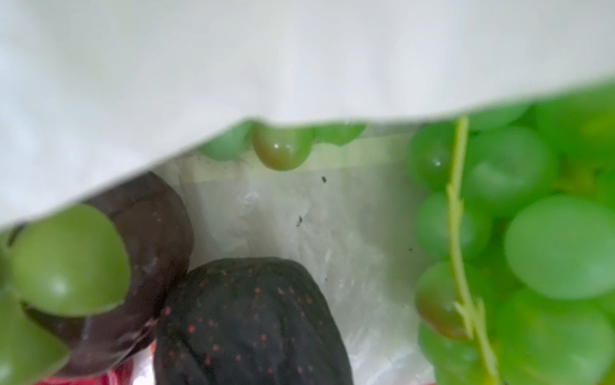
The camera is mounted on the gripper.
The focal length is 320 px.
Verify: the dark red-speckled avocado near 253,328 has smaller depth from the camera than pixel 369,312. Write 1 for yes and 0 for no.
1
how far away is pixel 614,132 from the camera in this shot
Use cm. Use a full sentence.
The range from the camera to pixel 614,132 is 6.3 cm.
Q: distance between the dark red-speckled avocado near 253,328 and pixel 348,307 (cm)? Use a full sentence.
distance from the dark red-speckled avocado near 253,328 to pixel 348,307 is roughly 5.4 cm
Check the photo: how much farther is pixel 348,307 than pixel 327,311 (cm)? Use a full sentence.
The front-to-back separation from pixel 327,311 back to pixel 348,307 is 3.3 cm.
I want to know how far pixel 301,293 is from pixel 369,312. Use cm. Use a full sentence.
Pixel 301,293 and pixel 369,312 sit about 4.8 cm from each other.
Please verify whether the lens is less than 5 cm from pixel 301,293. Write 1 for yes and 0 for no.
0
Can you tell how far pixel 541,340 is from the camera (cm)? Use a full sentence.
Pixel 541,340 sits 6.8 cm from the camera.
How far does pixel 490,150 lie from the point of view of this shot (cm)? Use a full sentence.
The z-distance from the camera to pixel 490,150 is 7.4 cm.
